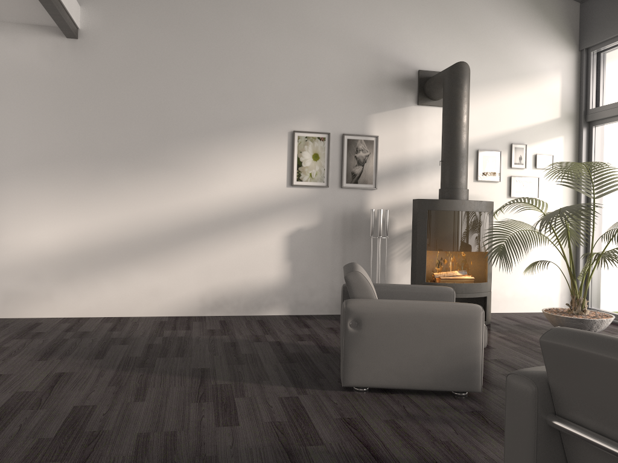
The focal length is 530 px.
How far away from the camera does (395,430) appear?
103 inches

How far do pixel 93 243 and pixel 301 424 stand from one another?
3331 mm

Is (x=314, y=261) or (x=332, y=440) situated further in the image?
(x=314, y=261)

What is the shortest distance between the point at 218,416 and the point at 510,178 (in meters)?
4.57

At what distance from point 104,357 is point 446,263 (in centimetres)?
344

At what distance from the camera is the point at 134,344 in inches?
164

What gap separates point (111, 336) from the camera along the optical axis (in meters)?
4.43

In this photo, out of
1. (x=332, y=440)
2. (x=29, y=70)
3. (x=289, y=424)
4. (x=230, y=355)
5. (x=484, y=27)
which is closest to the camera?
(x=332, y=440)

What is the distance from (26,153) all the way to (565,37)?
235 inches

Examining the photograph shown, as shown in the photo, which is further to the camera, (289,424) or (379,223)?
(379,223)

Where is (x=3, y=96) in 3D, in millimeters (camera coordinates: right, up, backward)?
(-2870, 1072, -5022)

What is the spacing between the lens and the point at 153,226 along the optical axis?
530 cm

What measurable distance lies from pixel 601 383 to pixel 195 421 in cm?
189

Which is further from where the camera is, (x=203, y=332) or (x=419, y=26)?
(x=419, y=26)

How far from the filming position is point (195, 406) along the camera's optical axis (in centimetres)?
287

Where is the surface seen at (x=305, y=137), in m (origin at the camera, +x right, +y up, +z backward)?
(-0.03, 0.77, -5.60)

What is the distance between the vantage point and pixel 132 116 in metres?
5.26

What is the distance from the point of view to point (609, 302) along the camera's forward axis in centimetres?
637

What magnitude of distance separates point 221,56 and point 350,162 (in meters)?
1.71

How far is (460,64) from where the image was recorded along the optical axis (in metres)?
5.27

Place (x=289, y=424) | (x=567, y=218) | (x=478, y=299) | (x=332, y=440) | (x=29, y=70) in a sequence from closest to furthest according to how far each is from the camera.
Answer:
(x=332, y=440)
(x=289, y=424)
(x=567, y=218)
(x=29, y=70)
(x=478, y=299)

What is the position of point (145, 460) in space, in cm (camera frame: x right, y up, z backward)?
(-68, -104, -223)

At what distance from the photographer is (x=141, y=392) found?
308 cm
